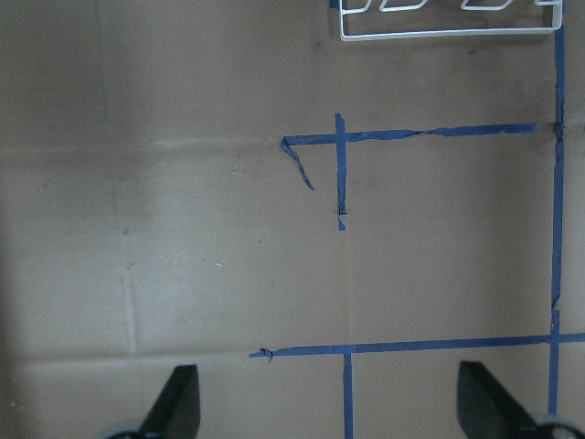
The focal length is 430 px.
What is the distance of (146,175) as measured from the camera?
1.545ft

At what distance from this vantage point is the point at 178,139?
46.6cm

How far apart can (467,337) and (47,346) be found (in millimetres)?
488

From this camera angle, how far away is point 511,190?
471 mm

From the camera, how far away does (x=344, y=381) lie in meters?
0.498

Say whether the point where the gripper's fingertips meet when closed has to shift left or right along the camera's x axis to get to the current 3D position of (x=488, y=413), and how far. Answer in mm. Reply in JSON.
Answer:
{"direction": "right", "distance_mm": 44}

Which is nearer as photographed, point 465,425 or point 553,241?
point 465,425

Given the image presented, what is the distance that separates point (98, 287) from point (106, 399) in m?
0.136

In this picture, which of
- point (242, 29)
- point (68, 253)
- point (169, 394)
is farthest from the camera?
point (68, 253)

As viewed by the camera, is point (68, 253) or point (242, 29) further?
point (68, 253)

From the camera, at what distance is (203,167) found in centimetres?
47.0

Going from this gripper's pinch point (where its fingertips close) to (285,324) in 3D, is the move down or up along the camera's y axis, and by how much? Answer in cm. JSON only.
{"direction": "down", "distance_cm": 6.3}

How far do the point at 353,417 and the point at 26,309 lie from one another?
0.402 meters

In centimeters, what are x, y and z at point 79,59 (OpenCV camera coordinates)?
(-23.2, -17.2, 45.7)

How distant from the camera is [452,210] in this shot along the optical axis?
18.66 inches

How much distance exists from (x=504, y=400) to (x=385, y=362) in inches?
15.64

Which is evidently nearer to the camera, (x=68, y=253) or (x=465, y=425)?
(x=465, y=425)

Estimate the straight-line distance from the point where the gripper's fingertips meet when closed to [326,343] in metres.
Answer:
0.344

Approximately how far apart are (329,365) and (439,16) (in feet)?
1.326

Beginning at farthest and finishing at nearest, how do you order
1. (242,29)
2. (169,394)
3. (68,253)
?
(68,253), (242,29), (169,394)

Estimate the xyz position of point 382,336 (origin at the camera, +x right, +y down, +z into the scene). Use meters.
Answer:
(0.102, 0.135, 0.491)

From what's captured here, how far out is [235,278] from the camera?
1.588 ft

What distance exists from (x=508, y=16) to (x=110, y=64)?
429 millimetres

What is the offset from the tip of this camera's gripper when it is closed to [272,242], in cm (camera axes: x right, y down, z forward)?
(-3.6, -3.1, 31.9)

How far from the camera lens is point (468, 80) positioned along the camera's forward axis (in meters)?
0.457

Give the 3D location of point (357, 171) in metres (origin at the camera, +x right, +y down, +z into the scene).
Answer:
(0.070, -0.053, 0.469)

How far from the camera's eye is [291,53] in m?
0.455
